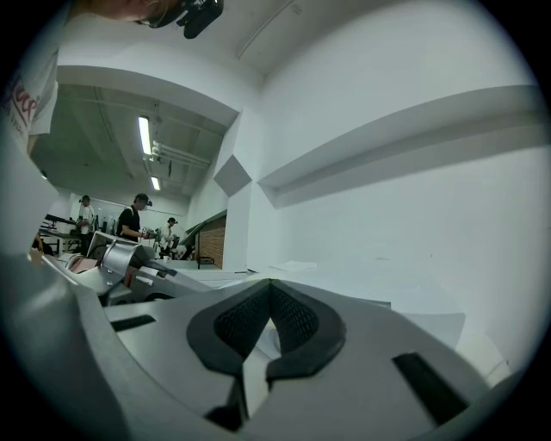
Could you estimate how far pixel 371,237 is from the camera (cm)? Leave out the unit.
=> 43.0
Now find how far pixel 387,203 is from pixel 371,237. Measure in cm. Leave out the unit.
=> 14.3
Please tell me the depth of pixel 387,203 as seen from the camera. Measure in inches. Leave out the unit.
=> 15.7
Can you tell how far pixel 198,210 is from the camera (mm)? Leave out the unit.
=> 2809
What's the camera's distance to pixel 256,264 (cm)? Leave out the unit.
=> 73.6
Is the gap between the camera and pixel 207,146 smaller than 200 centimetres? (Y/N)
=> N
